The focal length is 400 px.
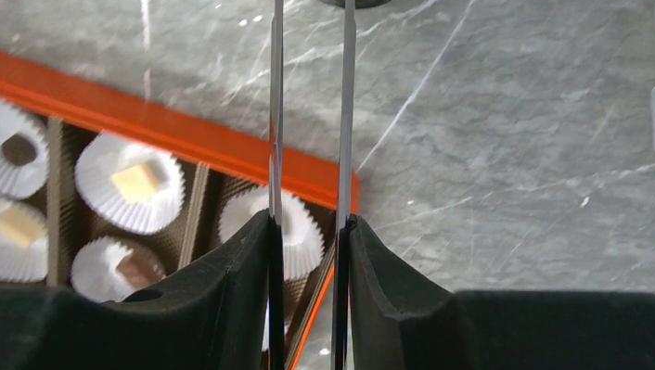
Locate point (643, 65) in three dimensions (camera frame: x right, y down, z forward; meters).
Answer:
(0.205, -0.078, 0.256)

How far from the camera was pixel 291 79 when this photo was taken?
0.928ft

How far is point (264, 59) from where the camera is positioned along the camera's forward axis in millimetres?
278

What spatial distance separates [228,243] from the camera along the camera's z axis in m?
0.110

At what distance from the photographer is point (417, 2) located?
253 mm

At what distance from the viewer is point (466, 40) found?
0.854 feet

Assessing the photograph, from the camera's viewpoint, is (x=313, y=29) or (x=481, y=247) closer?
(x=313, y=29)

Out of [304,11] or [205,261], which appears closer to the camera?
[205,261]

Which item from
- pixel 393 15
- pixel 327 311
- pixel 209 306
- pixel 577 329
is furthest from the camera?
pixel 327 311

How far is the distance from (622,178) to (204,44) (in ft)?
1.035

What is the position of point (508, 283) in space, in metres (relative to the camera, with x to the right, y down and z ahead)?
(0.153, 0.083, 0.342)

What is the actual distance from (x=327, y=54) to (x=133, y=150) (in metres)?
0.160

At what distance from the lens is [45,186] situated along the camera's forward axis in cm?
31.7

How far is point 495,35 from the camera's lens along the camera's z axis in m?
0.257

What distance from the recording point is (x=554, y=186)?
300 millimetres

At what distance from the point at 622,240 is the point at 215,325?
351mm

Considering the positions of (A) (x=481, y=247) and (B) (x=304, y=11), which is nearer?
(B) (x=304, y=11)

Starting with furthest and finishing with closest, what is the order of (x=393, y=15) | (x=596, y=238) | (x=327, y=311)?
(x=327, y=311) → (x=596, y=238) → (x=393, y=15)

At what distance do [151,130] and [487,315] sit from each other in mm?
266

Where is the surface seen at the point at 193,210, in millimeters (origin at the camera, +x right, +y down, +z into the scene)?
(-95, 18, 285)

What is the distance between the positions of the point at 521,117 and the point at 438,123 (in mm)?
57

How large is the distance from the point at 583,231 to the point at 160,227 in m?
0.328

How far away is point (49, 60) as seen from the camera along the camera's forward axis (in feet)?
0.964
